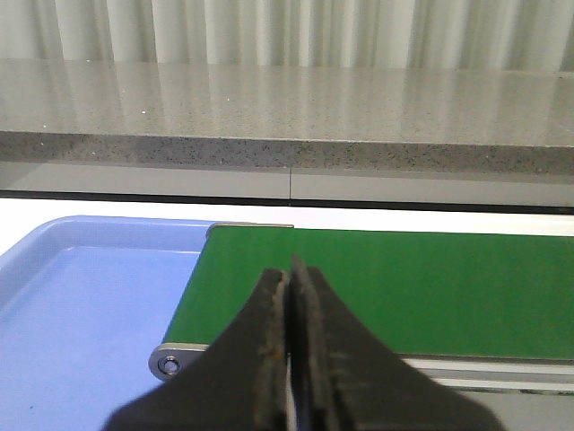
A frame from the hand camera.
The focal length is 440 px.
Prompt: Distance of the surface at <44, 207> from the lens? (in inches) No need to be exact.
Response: 23 in.

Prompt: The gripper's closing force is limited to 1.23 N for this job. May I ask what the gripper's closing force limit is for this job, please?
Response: It is 1.23 N.

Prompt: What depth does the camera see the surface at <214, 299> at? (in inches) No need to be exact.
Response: I'd say 12 in.

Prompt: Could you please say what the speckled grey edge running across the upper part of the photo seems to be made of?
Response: It seems to be made of stone, perhaps granite.

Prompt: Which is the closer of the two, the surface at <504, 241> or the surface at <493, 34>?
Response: The surface at <504, 241> is closest.

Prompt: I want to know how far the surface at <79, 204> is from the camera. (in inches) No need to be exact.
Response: Around 24 in.

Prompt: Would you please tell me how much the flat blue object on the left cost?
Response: Sorry, the photo can't show its price.

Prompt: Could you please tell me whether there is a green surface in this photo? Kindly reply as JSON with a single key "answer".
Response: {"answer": "yes"}

